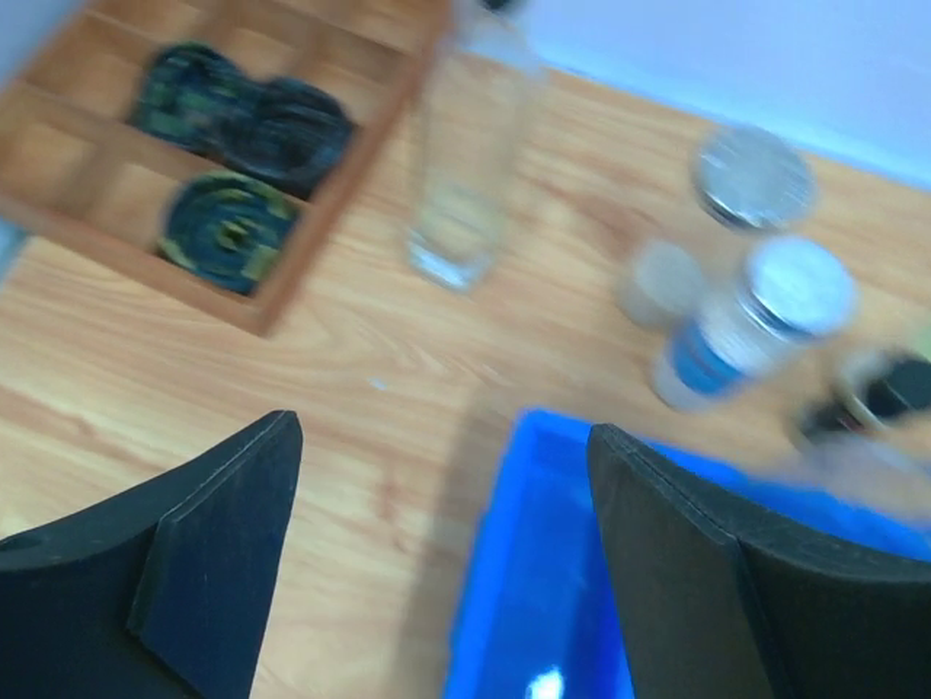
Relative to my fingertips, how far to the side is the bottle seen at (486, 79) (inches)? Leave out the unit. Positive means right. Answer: 0.7
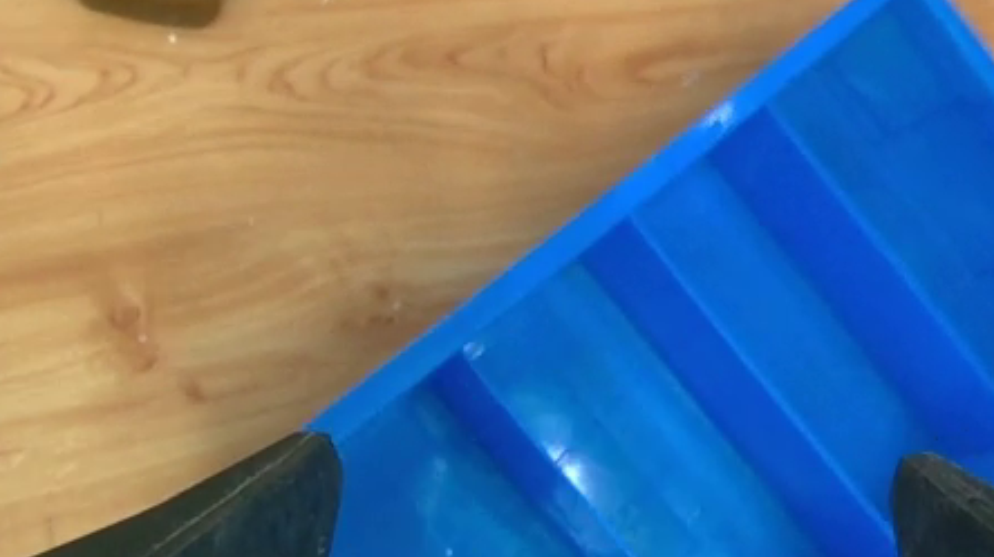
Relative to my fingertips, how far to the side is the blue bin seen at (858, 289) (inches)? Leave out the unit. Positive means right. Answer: 4.1
